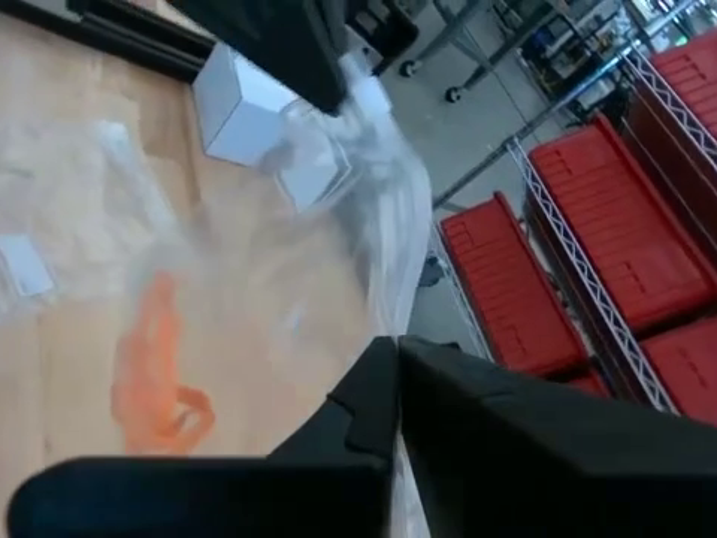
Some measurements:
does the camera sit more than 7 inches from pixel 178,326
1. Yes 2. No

1. Yes

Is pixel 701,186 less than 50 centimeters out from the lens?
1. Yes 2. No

2. No

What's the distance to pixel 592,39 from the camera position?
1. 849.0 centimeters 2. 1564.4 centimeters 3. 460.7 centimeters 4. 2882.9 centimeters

3. 460.7 centimeters

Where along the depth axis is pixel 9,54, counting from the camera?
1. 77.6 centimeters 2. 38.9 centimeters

2. 38.9 centimeters

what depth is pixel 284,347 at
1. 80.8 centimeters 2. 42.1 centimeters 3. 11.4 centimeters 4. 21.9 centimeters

2. 42.1 centimeters

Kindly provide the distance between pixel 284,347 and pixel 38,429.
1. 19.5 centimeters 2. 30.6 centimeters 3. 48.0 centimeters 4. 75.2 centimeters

1. 19.5 centimeters

